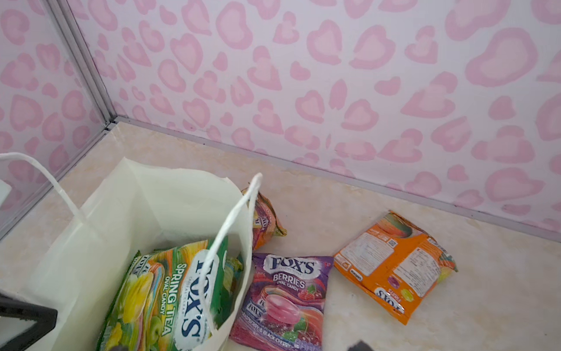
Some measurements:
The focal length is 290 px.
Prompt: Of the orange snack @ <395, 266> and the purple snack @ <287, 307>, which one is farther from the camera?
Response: the orange snack

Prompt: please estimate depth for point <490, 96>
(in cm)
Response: 48.1 cm

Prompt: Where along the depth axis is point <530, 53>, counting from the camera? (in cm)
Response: 43.5 cm

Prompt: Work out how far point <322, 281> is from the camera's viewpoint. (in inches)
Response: 17.7 in

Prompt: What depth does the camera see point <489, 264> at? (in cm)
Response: 52.4 cm

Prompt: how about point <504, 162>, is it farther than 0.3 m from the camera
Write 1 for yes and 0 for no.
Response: 1

